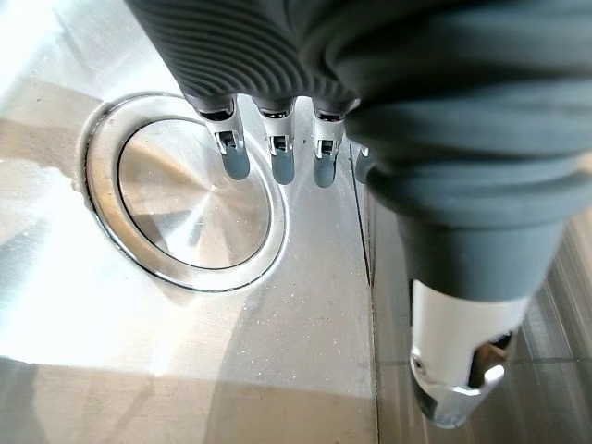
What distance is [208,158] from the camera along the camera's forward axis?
0.726ft

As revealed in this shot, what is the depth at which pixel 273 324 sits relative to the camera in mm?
219

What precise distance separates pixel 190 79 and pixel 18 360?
130 millimetres

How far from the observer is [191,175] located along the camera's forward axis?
20.6 centimetres

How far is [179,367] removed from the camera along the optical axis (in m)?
0.161

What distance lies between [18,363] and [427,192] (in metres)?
0.162

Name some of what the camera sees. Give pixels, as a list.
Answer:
- round drain cover (189, 208)

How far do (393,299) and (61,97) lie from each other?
1.033ft

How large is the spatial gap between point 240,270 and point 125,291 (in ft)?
0.252

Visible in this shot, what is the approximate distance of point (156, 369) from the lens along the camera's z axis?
0.499 feet

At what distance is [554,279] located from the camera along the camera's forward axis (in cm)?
21.9

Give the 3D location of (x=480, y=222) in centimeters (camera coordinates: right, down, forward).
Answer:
(3.3, -0.3, 5.3)

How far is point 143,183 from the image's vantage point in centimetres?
17.9

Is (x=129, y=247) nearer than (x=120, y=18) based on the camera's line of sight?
Yes

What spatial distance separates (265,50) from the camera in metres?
0.071

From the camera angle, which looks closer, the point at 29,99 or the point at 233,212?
the point at 29,99

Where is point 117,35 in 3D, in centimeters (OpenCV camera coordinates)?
(-12.2, -13.6, 19.1)
